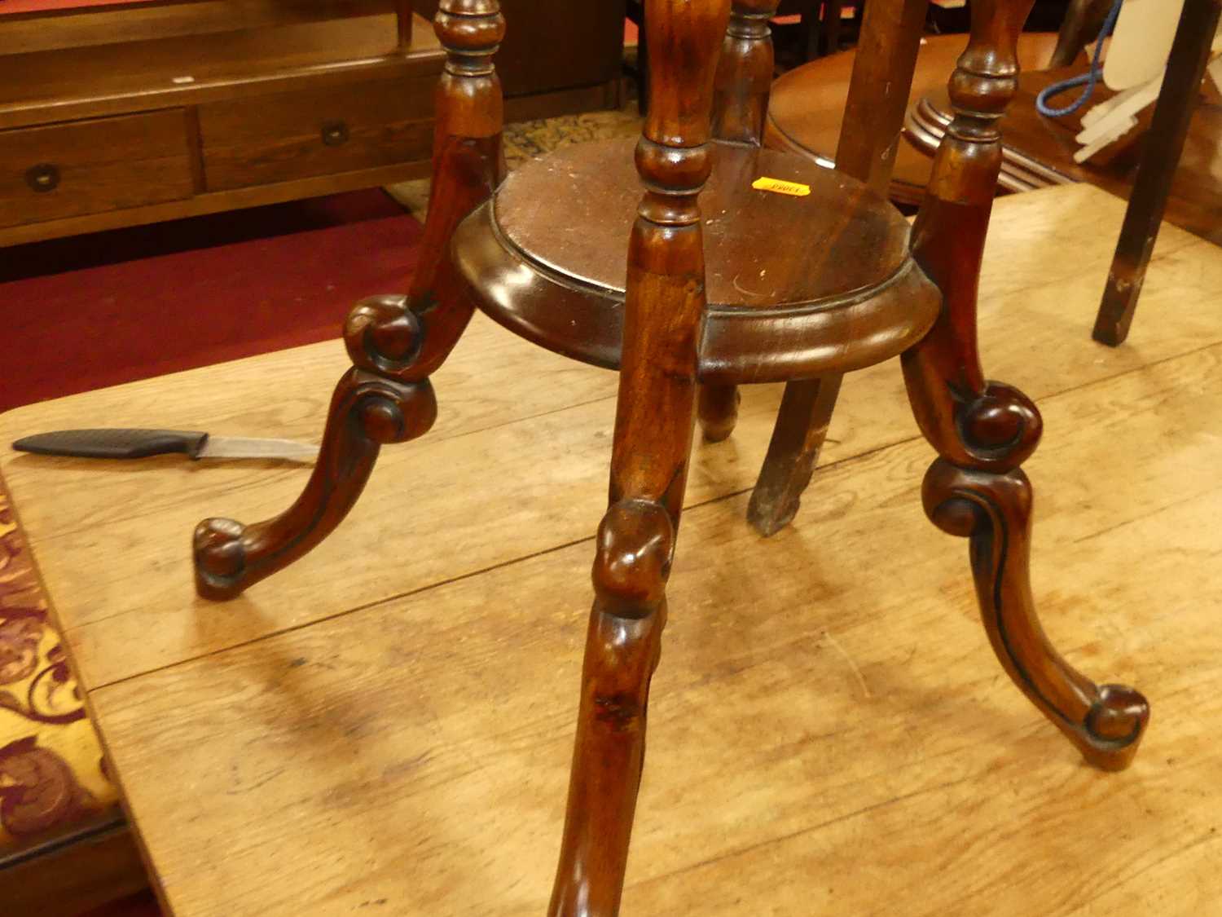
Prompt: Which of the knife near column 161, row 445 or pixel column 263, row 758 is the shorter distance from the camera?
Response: Pixel column 263, row 758.

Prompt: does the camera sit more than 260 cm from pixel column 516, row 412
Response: No.

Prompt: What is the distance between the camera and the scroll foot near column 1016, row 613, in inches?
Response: About 38 in.

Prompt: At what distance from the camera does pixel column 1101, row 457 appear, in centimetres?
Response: About 121 cm.

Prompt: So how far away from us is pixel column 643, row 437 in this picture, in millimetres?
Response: About 828 mm.

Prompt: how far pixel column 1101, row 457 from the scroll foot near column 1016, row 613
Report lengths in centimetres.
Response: About 29 cm.

